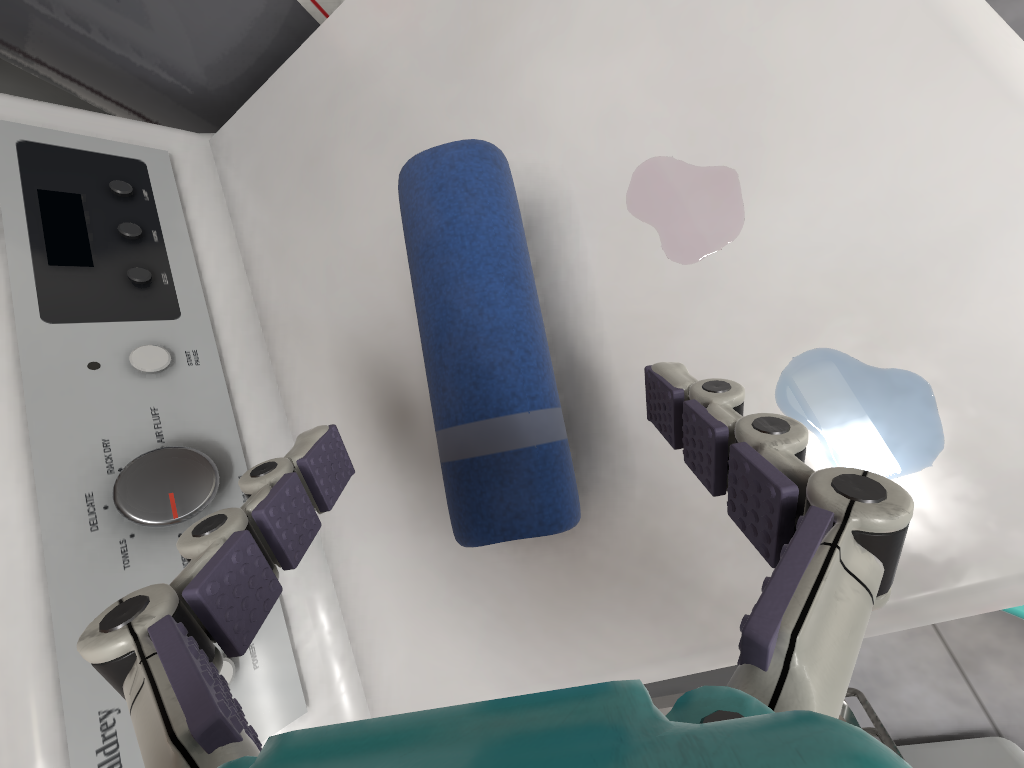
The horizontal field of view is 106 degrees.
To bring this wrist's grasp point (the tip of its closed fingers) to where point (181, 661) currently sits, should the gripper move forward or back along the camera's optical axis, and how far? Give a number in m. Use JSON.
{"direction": "back", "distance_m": 0.083}

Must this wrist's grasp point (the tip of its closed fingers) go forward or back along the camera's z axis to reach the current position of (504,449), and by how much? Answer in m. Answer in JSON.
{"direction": "forward", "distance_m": 0.061}

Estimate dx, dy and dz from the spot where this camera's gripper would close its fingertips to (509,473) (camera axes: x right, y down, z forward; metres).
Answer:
(0.006, 0.034, 0.060)

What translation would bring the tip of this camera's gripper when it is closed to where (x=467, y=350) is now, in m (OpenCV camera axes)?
(-0.018, -0.033, 0.071)

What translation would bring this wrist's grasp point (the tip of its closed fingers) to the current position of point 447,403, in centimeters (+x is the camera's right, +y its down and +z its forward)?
(-3.0, -0.3, 7.4)

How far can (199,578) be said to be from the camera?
3.30 inches

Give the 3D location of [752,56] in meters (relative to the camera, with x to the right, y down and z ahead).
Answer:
(0.154, -0.210, 0.249)

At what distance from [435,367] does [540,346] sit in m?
0.06

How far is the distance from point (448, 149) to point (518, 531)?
22.8 centimetres

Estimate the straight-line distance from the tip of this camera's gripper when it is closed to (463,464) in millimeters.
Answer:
76

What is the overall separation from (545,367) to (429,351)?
0.231ft

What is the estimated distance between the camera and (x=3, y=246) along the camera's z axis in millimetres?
314

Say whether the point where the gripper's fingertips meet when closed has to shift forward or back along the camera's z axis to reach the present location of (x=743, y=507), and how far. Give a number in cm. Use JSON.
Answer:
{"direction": "back", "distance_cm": 5.8}

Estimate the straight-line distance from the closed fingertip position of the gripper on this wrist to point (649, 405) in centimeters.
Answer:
5.8

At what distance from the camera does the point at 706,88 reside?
0.26 metres

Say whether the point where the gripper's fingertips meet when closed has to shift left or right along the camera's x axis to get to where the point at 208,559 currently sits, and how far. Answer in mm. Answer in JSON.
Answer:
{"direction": "left", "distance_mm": 64}

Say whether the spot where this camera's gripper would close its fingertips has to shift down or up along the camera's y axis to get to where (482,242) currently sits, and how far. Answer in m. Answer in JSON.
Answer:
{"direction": "up", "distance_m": 0.097}

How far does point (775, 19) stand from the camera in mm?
245

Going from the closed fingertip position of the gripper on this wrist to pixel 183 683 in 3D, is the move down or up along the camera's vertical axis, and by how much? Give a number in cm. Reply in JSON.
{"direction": "down", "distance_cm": 3.4}

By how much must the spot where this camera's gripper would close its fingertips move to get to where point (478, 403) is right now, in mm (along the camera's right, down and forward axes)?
(-12, -3, 66)
